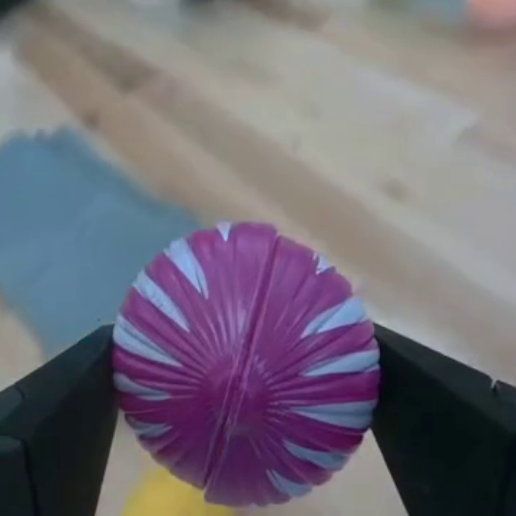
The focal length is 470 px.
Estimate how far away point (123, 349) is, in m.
0.088
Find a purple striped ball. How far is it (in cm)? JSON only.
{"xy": [247, 353], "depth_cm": 8.2}
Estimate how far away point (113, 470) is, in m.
0.241
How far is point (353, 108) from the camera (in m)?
0.314
